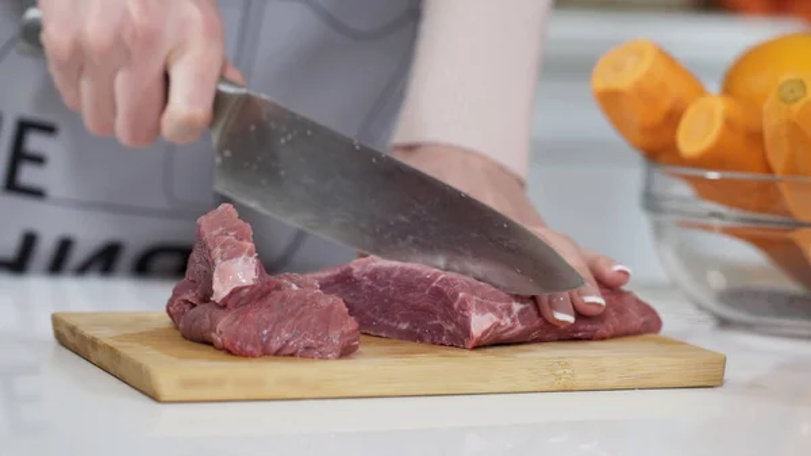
* **max dimension of the cutting board edge located at (176,393) (mm):** 313
* **max dimension of the sliced piece of meat located at (467,309) (mm):** 176
* **max dimension of the kitchen knife located at (361,194) (mm):** 336
* **deeper of the kitchen knife located at (361,194) and the cutting board edge located at (176,393):** kitchen knife
* **the kitchen knife located at (361,194) span across (mm):** 54
